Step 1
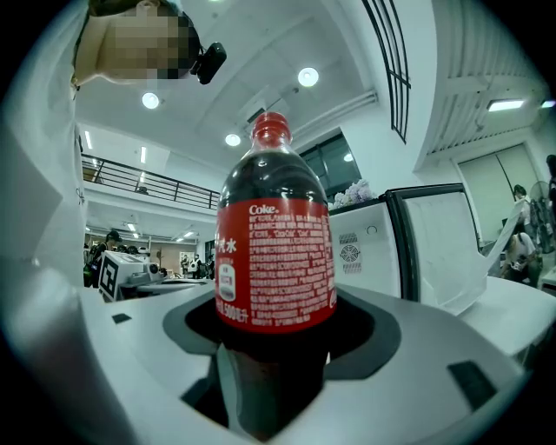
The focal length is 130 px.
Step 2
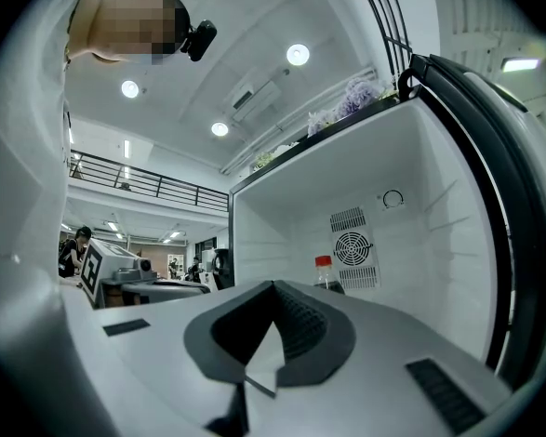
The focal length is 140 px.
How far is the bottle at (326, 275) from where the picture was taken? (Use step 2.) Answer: 0.23 m
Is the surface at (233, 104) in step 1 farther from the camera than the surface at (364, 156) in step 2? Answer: yes
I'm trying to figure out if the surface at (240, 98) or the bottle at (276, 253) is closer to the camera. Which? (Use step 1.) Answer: the bottle at (276, 253)
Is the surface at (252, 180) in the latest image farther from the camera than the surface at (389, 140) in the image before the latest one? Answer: no
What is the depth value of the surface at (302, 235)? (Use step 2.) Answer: 0.43 m
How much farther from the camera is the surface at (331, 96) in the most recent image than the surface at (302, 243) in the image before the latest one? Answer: 2.74 m
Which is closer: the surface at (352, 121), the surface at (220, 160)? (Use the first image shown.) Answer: the surface at (352, 121)
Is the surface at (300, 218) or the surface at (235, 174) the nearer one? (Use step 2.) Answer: the surface at (300, 218)
